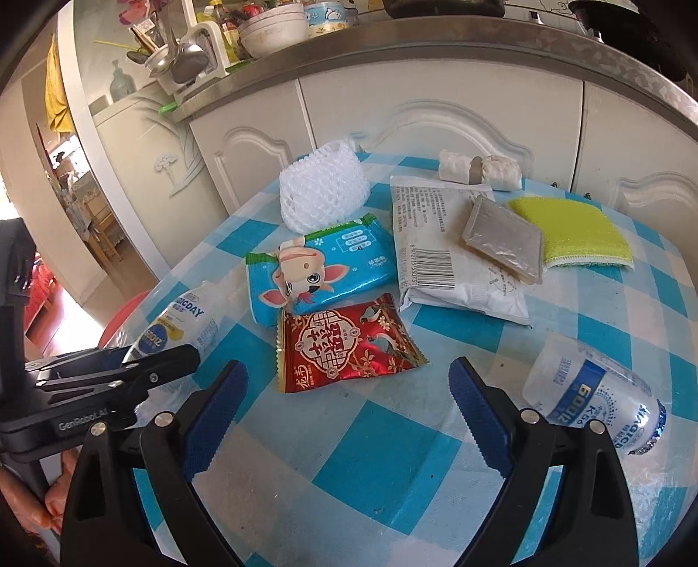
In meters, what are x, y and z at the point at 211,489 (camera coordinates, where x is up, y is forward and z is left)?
(-0.116, 0.107, 0.081)

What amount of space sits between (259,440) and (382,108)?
404 millimetres

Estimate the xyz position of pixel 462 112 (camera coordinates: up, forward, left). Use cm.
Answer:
(22.7, 26.8, -14.3)

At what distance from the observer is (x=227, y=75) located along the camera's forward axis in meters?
0.348

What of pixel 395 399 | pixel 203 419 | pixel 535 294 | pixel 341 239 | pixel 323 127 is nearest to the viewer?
pixel 203 419

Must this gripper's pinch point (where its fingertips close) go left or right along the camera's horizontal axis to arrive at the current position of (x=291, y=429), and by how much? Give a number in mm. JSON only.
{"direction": "left", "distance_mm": 34}

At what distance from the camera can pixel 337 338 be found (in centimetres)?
14.7

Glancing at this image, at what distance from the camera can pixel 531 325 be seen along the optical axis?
0.146 m

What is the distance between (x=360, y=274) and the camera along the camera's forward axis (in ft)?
0.612

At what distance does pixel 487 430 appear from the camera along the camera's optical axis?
2.79 inches

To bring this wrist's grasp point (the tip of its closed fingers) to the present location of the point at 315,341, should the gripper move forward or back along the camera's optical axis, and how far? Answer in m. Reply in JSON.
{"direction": "forward", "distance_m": 0.019}

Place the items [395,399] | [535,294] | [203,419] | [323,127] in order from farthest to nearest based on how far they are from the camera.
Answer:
[323,127]
[535,294]
[395,399]
[203,419]

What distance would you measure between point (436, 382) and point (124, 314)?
53.2 centimetres

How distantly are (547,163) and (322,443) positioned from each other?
1.261 ft

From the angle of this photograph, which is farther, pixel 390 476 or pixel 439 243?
pixel 439 243

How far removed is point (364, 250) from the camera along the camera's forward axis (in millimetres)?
202

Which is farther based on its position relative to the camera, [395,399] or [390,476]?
[395,399]

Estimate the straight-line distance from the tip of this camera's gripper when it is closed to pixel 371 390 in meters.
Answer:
0.025

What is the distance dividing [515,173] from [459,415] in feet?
0.825

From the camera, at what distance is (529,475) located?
0.043 meters

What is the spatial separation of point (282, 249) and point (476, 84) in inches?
11.85

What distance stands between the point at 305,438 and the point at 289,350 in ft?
0.167

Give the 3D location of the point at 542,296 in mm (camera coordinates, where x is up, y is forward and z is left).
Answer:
(-6, 158, -138)

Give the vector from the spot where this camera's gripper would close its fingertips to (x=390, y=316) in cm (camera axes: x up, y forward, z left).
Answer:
(2.0, 2.7, -2.2)

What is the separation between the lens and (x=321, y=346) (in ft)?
0.480

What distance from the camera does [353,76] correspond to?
29.6cm

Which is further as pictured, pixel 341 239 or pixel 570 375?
pixel 341 239
